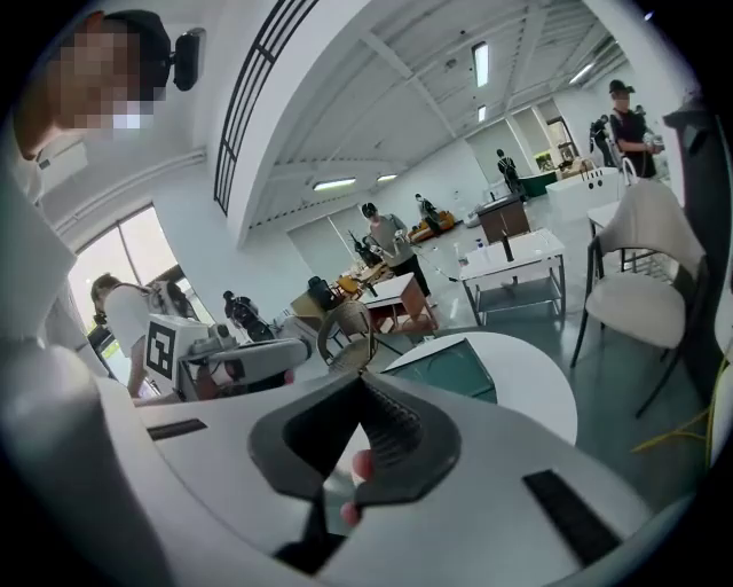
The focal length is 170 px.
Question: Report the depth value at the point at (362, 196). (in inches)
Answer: 216.9 inches.

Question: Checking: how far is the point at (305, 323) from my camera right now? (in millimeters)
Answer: 1527 millimeters.

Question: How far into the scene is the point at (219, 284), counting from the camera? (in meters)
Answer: 2.912 meters.

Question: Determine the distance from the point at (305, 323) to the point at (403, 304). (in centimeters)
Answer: 92.4 centimeters.

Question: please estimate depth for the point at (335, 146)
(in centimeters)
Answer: 236.4 centimeters.

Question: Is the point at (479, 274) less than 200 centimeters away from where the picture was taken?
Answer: Yep.

